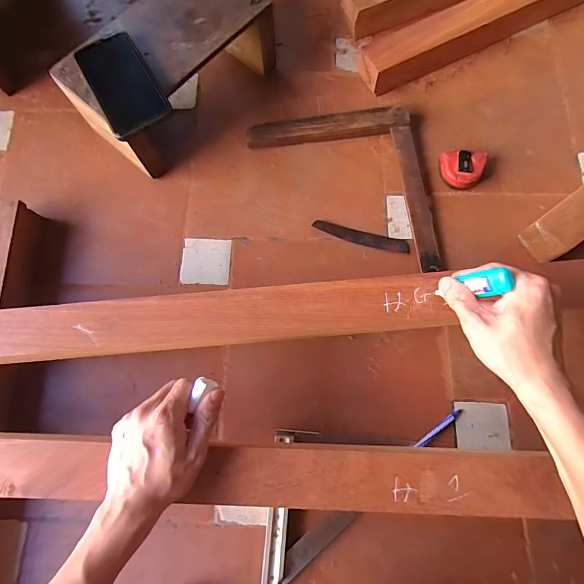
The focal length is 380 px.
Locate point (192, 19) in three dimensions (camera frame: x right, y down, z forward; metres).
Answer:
(-0.139, -0.381, 0.524)

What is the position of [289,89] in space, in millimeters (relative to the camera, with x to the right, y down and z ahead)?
(-5, -339, 628)

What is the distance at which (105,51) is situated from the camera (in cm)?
49.0

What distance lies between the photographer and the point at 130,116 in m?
0.471

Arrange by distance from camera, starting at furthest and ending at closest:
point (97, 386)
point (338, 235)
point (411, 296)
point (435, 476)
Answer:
point (338, 235) > point (97, 386) > point (411, 296) > point (435, 476)

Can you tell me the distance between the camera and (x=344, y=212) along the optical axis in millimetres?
570

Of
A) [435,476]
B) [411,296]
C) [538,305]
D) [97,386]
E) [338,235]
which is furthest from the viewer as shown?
[338,235]

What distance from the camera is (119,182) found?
0.592 metres

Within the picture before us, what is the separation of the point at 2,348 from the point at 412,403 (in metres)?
0.490

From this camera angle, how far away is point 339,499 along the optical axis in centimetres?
36.9

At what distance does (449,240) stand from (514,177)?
0.149 metres

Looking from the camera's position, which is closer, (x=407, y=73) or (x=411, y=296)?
(x=411, y=296)

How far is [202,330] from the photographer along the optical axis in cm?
42.2

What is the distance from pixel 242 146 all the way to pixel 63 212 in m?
0.295

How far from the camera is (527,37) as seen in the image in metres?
0.644

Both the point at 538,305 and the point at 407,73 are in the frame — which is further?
the point at 407,73

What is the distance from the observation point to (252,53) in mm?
602

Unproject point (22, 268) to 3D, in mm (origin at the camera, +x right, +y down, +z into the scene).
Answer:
(-373, -32, 519)

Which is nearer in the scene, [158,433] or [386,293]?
[158,433]

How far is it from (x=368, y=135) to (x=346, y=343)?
13.23 inches

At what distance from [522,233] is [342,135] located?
0.305 m

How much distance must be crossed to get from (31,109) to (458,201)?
2.351ft

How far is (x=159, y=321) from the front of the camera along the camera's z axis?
421mm
